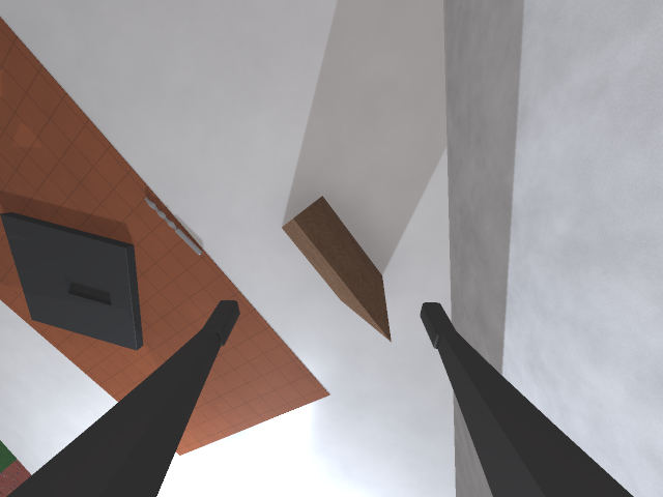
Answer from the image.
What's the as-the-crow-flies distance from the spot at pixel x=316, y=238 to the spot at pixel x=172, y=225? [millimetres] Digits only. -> 189
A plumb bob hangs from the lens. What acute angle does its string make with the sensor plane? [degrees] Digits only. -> 69
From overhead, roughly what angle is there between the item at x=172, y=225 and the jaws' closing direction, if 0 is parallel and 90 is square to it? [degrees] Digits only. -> 49
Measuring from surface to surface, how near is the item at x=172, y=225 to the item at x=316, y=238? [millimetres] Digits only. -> 94
